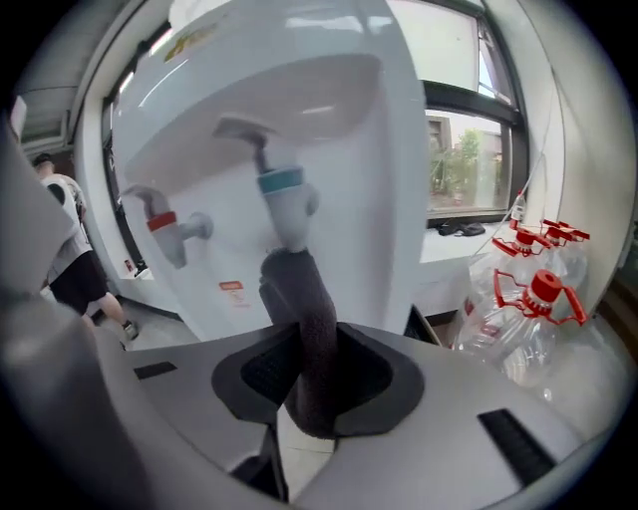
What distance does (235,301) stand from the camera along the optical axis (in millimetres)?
177

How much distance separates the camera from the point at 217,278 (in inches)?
6.45

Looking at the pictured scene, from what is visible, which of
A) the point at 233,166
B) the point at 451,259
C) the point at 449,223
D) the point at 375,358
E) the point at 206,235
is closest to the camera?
the point at 375,358

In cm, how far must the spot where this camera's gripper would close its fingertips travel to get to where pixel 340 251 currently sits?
6.7

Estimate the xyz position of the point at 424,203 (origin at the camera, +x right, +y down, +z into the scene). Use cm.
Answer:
(7.4, -3.5, 9.3)

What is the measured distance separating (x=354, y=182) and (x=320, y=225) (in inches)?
1.78

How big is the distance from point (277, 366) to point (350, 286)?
102 mm

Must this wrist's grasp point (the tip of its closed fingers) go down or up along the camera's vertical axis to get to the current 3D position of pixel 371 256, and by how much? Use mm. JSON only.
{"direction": "up", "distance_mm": 49}

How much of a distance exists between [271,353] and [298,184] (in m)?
0.099

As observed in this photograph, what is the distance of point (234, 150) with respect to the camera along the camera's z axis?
10.6 centimetres

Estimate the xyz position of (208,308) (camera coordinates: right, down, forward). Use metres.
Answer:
(-0.167, 0.084, 0.188)

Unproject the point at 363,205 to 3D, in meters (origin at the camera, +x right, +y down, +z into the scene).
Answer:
(0.035, -0.038, 0.118)

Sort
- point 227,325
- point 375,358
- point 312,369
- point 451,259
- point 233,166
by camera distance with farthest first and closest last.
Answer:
point 451,259
point 227,325
point 233,166
point 312,369
point 375,358

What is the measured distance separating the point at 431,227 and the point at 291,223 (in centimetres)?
82.9

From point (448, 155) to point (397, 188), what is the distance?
99.7 cm

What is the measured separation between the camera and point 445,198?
2.393ft

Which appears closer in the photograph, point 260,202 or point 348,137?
point 348,137

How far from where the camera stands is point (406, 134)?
7.4cm

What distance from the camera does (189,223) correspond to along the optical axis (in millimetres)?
124

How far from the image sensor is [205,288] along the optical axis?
0.566 feet

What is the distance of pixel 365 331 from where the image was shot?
8.7 centimetres

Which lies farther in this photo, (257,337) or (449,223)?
(449,223)

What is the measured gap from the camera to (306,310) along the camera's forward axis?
0.092 metres

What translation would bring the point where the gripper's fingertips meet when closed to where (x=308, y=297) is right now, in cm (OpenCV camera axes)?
(-0.1, -2.4, -1.2)

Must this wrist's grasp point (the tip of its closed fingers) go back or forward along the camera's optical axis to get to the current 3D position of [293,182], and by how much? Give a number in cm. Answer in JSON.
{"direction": "back", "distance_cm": 2.0}

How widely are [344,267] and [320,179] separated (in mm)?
82

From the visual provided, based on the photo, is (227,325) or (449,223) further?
(449,223)
